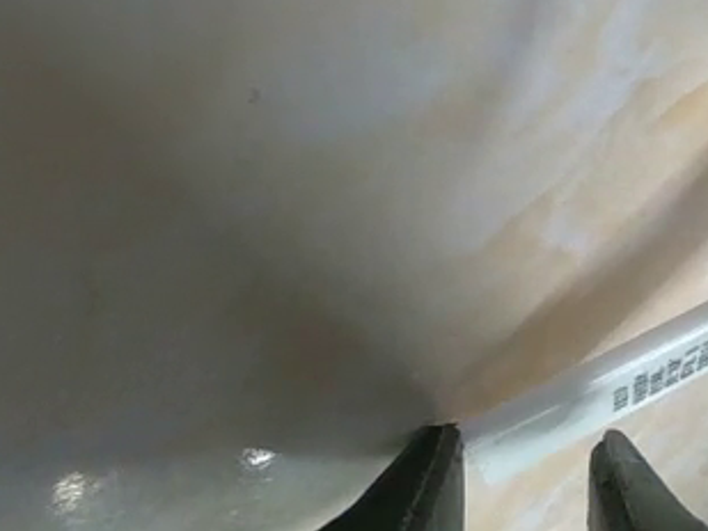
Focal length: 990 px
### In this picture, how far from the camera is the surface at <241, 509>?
12.7 cm

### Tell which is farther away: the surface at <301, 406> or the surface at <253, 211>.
The surface at <301, 406>

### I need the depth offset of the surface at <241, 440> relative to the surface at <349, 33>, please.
3.2 cm

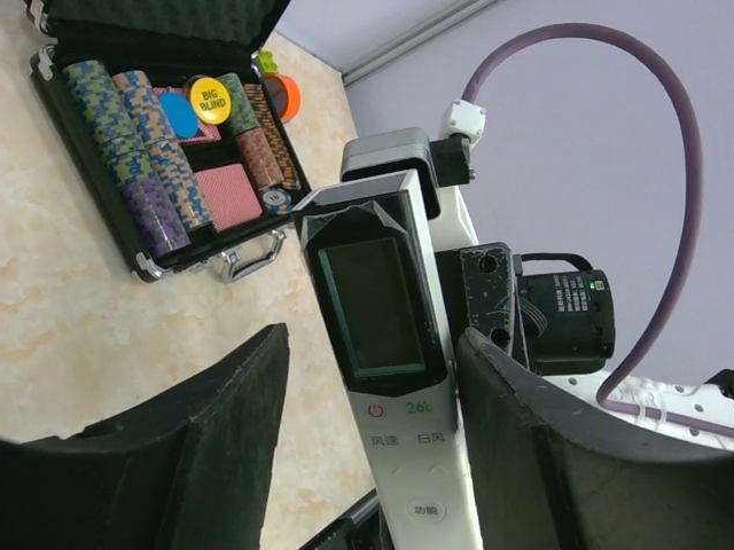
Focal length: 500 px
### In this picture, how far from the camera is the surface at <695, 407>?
37.6 cm

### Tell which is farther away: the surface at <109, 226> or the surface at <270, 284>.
The surface at <270, 284>

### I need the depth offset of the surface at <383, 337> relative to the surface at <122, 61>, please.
-32.7 cm

